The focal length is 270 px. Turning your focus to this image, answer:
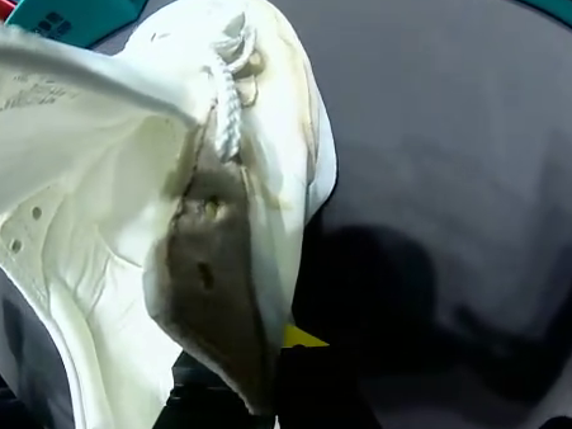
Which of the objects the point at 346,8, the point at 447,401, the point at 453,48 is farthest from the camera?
the point at 346,8

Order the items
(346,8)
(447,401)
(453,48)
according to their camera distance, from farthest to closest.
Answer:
1. (346,8)
2. (453,48)
3. (447,401)

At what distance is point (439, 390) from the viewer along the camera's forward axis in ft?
0.382

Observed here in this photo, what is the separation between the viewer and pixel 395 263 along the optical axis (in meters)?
0.136

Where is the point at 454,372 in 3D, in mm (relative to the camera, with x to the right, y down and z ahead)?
(103, 92, 116)

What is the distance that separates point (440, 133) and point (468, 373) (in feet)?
0.478

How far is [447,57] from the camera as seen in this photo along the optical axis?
0.141 m

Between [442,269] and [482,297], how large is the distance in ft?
0.112

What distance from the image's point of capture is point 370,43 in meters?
0.155

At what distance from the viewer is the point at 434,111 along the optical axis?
5.50 inches

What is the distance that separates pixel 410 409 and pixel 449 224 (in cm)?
11.3

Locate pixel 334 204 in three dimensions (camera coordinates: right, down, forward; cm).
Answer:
(2.7, -0.5, 14.8)

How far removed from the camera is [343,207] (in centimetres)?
14.6

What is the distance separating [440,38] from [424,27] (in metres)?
0.015

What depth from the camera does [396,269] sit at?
0.135 m

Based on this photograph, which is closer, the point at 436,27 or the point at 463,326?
the point at 463,326

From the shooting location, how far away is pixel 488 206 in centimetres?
12.6

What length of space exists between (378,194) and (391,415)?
13.5 centimetres

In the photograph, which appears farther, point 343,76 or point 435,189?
point 343,76

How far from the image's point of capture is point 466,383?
11.2 centimetres

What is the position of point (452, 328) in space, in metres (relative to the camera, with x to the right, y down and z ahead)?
(0.096, 0.063, 0.122)

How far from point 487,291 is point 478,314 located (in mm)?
14

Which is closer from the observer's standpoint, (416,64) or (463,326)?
(463,326)
